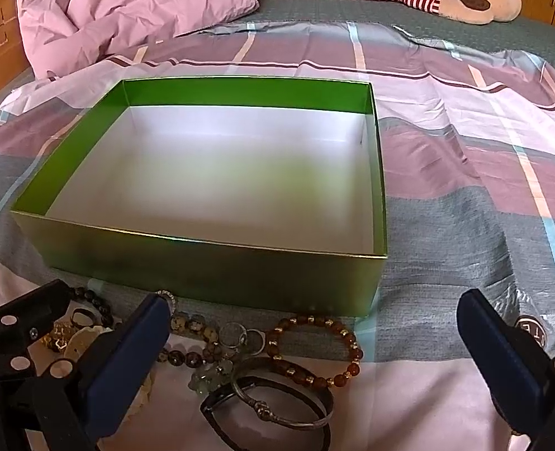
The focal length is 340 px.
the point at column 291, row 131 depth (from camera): 14.0 in
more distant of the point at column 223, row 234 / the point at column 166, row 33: The point at column 166, row 33
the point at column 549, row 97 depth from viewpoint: 16.8 in
